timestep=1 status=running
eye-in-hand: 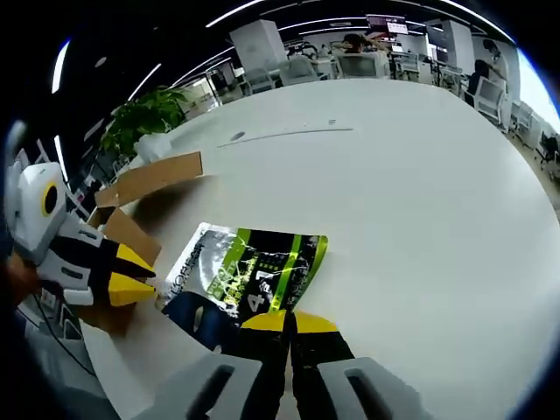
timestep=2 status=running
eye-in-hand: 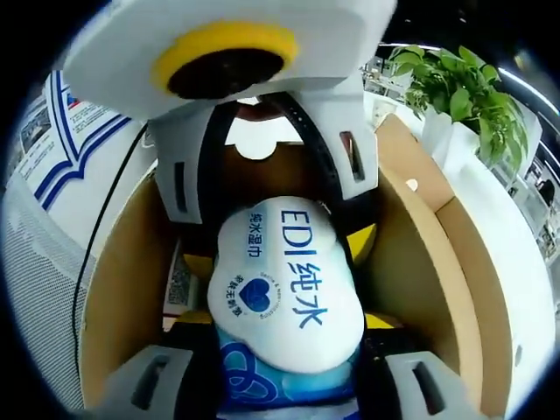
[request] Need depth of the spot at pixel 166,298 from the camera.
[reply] 100 millimeters or so.
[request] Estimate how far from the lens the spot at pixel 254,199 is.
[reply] Estimated at 143 millimeters.
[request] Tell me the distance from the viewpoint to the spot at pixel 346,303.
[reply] I'd estimate 78 millimeters.
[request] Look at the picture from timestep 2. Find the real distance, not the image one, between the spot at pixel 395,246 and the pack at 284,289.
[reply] It comes to 60 millimeters.
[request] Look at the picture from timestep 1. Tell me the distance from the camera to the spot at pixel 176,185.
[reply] It's about 325 millimeters away.
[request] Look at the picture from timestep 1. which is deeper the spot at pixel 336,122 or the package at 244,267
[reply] The spot at pixel 336,122 lies farther out.
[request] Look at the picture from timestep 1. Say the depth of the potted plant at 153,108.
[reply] 415 millimeters.
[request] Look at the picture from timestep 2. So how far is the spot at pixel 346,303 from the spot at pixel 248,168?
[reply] Around 104 millimeters, point to point.
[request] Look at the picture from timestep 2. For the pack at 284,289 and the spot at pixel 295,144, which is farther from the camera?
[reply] That would be the spot at pixel 295,144.
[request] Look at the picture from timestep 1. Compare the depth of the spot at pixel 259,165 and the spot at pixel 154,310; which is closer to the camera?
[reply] Closer: the spot at pixel 154,310
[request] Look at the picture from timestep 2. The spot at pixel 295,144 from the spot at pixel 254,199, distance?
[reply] Approximately 54 millimeters.
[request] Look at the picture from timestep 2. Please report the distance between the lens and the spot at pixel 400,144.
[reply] Estimated at 118 millimeters.
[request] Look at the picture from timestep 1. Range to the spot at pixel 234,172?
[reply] Looks like 272 millimeters.
